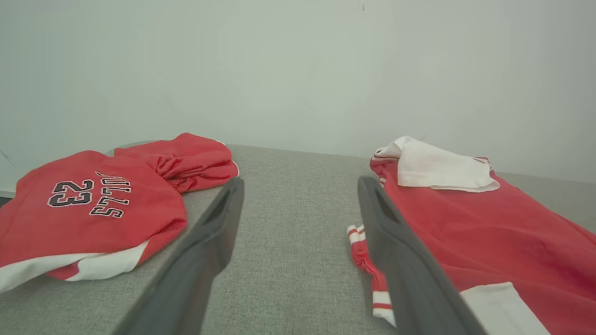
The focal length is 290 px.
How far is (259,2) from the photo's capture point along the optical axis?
1.816 feet

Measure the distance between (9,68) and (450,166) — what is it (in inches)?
35.91

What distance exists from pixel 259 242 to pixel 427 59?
52.9 cm

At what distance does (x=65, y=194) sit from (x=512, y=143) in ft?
2.69

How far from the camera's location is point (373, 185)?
100mm

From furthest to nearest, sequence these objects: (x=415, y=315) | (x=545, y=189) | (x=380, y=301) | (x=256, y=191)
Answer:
1. (x=545, y=189)
2. (x=256, y=191)
3. (x=380, y=301)
4. (x=415, y=315)

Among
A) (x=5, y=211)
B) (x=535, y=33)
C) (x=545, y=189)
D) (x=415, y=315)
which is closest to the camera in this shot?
(x=415, y=315)

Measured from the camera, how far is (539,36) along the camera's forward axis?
55.7cm

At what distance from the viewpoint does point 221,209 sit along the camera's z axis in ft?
0.29

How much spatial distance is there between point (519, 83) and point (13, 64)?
44.12 inches

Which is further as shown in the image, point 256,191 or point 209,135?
point 209,135

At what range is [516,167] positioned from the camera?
2.182ft

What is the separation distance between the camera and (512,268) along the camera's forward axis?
25.4 centimetres

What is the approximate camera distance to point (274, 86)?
0.61 metres

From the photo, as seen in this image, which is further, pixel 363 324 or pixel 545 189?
pixel 545 189

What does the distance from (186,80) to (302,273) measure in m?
0.53

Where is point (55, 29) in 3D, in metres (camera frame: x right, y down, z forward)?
(-0.513, -0.293, 0.578)

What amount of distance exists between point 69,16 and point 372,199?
760 mm

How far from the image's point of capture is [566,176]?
2.198ft

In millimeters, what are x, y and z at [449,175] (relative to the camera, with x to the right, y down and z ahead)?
(184, 10, 337)

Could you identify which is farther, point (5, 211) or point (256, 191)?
point (256, 191)

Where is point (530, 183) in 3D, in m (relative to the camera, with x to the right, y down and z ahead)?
(0.393, 0.026, 0.460)

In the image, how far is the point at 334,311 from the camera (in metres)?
0.21
